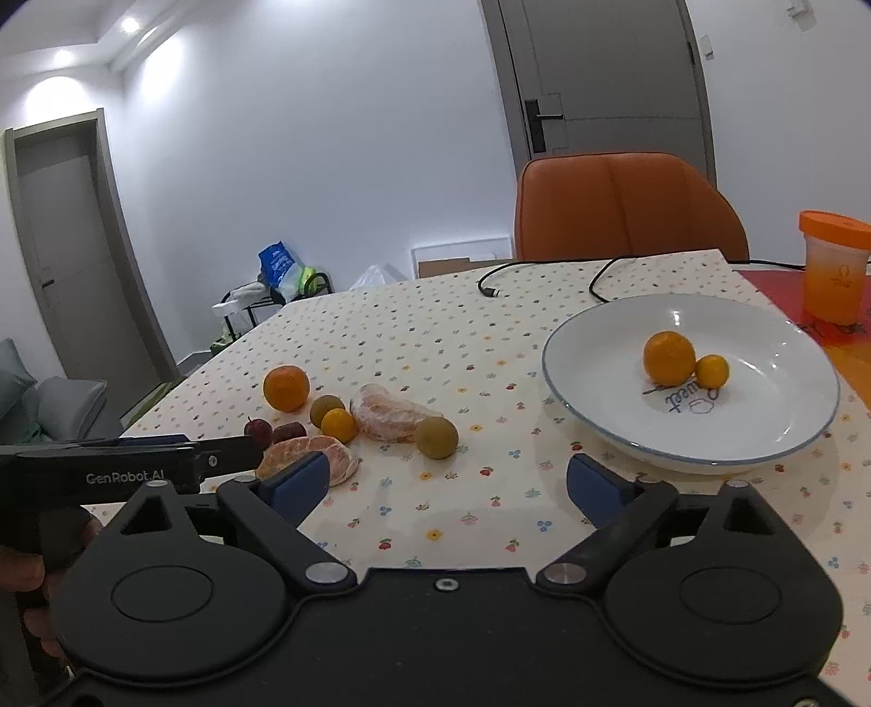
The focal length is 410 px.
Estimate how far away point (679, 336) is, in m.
0.25
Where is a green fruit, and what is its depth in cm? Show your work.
Pixel: (436, 438)
Endpoints: (415, 438), (458, 438)
Span in the image = 458 - 415 = 43 px
Real span ≈ 2.7 cm
Depth = focal length * real span / span in the image = 410 * 2.7 / 43 = 25.7 cm
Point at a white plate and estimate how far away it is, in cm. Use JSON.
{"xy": [778, 398], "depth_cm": 20.5}
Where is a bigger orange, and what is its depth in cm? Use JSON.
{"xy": [286, 384], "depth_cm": 32.2}
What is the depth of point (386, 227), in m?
1.82
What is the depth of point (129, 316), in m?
2.14
